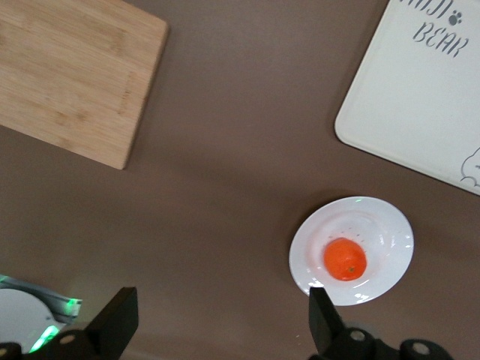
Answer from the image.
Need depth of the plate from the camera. 534 mm
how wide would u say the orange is 73 mm
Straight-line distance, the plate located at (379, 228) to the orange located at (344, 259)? 93 mm
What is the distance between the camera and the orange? 508 mm
